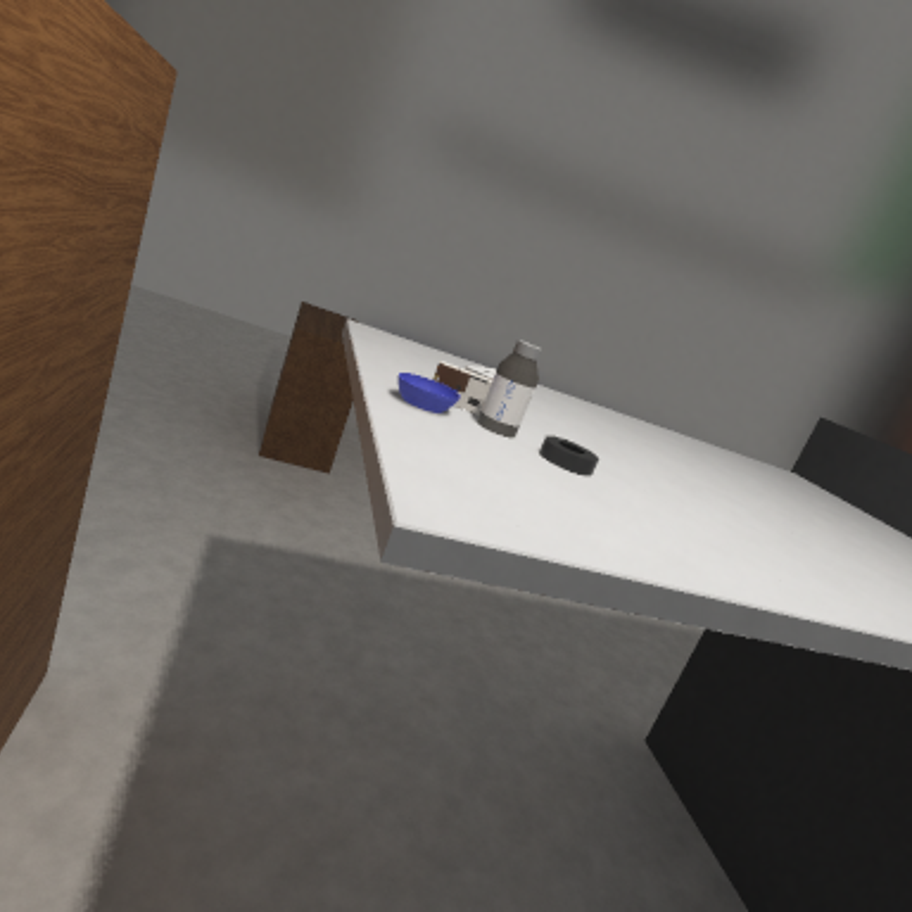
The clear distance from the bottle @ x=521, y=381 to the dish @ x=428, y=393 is 3.0 centimeters.
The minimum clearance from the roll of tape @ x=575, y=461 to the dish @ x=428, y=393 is 10.7 centimeters.
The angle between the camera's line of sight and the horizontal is 16 degrees.
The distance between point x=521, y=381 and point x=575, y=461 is 11.0 centimeters.
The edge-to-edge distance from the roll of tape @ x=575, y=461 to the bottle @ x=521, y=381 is 3.5 centimeters.
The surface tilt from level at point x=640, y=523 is 0 degrees.
